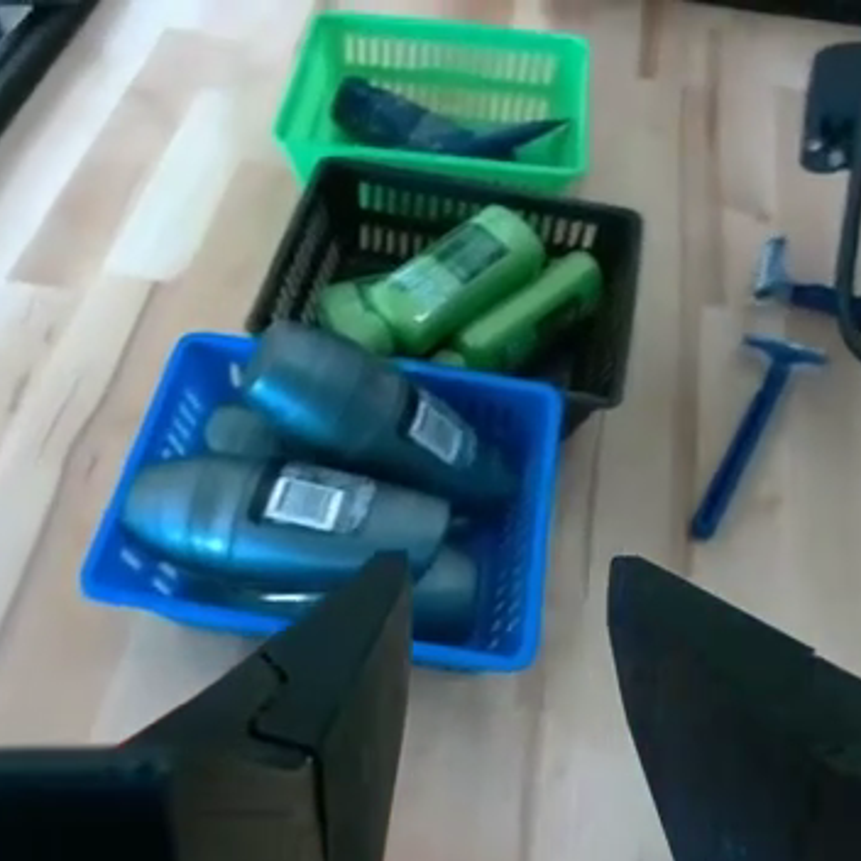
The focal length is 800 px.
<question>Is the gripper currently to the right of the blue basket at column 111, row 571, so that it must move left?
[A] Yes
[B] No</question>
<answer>[A]</answer>
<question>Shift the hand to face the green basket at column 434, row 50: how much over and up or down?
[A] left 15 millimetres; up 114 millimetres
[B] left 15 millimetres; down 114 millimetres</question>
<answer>[A]</answer>
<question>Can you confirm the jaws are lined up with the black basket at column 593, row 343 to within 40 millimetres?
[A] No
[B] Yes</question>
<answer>[A]</answer>
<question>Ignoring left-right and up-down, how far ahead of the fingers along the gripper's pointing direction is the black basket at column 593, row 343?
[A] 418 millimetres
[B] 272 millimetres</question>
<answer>[B]</answer>
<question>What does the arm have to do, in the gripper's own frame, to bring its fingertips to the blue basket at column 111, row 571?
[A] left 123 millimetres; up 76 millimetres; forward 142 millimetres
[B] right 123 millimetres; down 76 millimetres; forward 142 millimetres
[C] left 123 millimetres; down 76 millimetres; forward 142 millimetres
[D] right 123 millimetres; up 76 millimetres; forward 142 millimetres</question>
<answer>[C]</answer>
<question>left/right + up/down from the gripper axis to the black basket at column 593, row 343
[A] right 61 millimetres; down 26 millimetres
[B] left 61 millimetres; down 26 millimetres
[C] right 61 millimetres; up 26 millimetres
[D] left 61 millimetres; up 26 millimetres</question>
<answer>[A]</answer>
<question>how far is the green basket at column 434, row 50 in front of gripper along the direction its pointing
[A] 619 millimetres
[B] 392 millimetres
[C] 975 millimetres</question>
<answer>[B]</answer>
